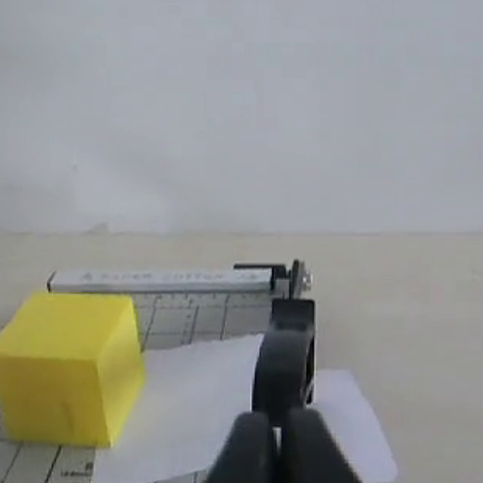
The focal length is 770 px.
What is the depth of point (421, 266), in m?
0.65
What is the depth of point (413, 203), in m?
0.68
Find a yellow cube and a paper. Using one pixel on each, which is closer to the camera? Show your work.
Yellow cube: pixel (64, 358), depth: about 39.8 cm
Paper: pixel (199, 382), depth: about 47.1 cm
Depths: 39.8 < 47.1
Answer: yellow cube
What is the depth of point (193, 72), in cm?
63.8
